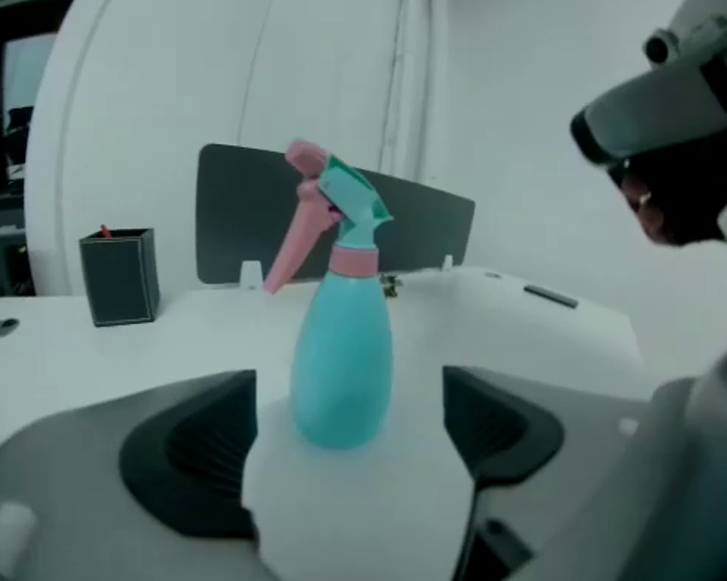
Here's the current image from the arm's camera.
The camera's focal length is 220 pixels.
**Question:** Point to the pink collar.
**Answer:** (354, 262)

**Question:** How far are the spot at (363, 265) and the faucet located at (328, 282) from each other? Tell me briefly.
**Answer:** I don't see the faucet anywhere in the frame.

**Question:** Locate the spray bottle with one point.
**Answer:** (345, 354)

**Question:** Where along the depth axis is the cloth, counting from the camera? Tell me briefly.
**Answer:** I don't see any cloth in this image.

